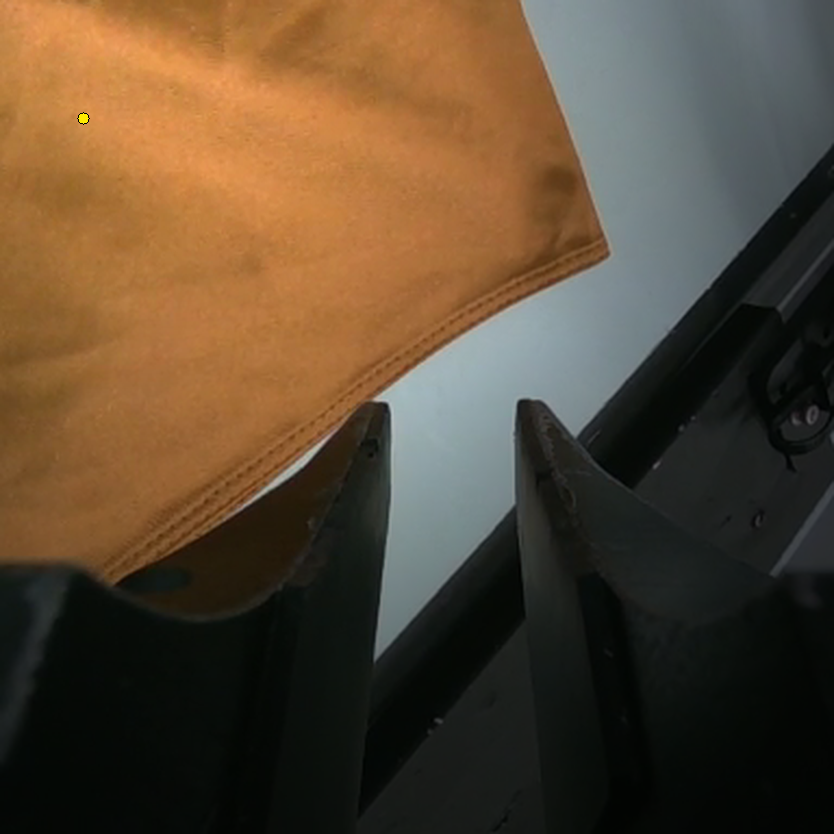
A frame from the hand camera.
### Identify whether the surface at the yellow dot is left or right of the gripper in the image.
Left

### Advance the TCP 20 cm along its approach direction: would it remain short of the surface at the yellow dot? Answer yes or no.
No

